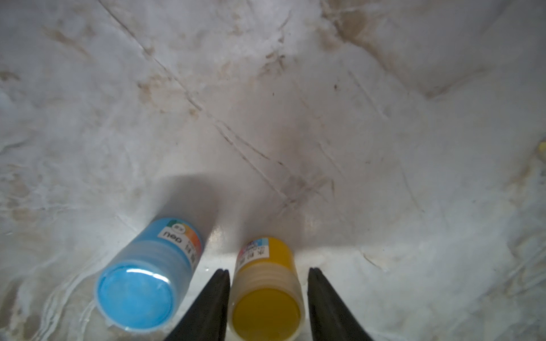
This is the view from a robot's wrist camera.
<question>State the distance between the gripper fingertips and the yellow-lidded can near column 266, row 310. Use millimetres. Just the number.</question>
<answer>15</answer>
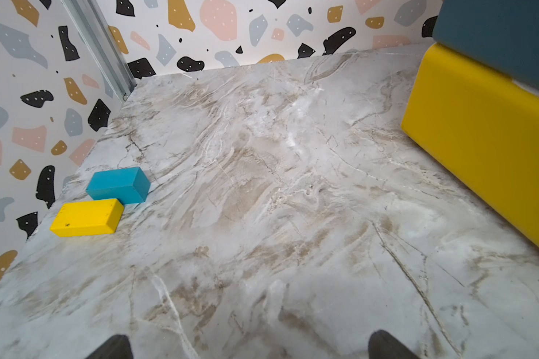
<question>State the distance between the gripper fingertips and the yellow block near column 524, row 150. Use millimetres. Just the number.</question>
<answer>185</answer>
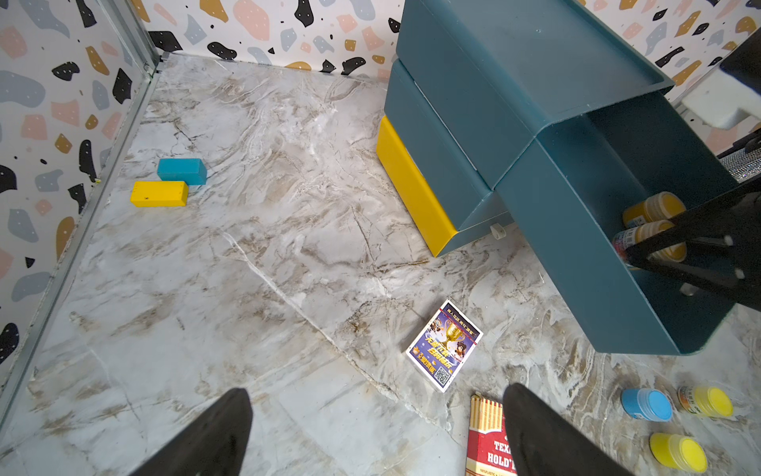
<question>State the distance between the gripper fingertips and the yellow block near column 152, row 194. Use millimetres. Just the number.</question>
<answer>400</answer>
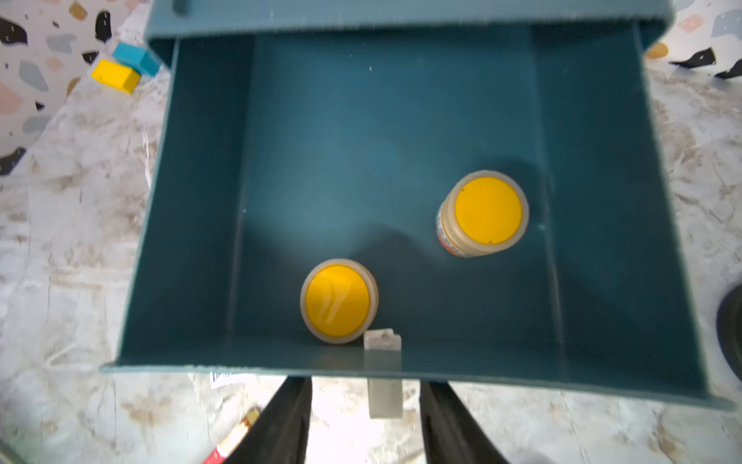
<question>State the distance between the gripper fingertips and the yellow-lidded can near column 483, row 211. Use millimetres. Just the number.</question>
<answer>78</answer>
